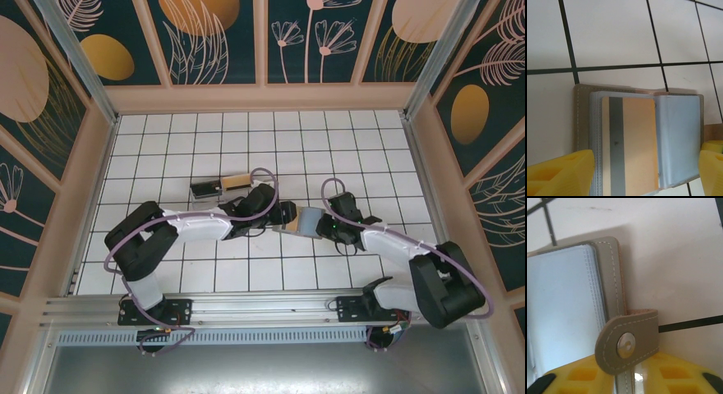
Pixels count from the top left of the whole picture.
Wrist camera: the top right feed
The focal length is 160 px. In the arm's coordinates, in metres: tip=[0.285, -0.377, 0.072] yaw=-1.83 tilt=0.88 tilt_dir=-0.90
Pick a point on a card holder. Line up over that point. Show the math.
Card holder: pixel (679, 131)
Where the gripper would land: (613, 150)
Gap right in the image ≈ 0.081 m
Gap up in the image ≈ 0.016 m
Image right, in the arm's axes = (cos(yaw), sin(yaw)) = (cos(-1.83), sin(-1.83)) = (-0.256, -0.967)
Image up, in the arm's axes = (-sin(yaw), cos(yaw)) = (0.967, -0.256)
Move = gap right * image right + gap up * image up = 0.081 * (-0.256, -0.967) + 0.016 * (0.967, -0.256) = (-0.005, -0.082) m
Target = tip + move = (0.285, -0.377) + (-0.005, -0.082) = (0.280, -0.459) m
Distance to move = sqrt((-0.005)^2 + (-0.082)^2) = 0.082 m
Lined up before the move (within 0.02 m)? 0.082 >= 0.02, so no
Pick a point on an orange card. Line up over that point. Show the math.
Orange card: pixel (637, 143)
Where the gripper would land: (613, 150)
Gap right in the image ≈ 0.022 m
Gap up in the image ≈ 0.006 m
Image right, in the arm's axes = (cos(yaw), sin(yaw)) = (cos(-1.83), sin(-1.83)) = (-0.256, -0.967)
Image up, in the arm's axes = (-sin(yaw), cos(yaw)) = (0.967, -0.256)
Move = gap right * image right + gap up * image up = 0.022 * (-0.256, -0.967) + 0.006 * (0.967, -0.256) = (0.000, -0.023) m
Target = tip + move = (0.285, -0.377) + (0.000, -0.023) = (0.285, -0.400) m
Distance to move = sqrt(0.000^2 + (-0.023)^2) = 0.023 m
Lined up before the move (within 0.02 m)? 0.023 >= 0.02, so no
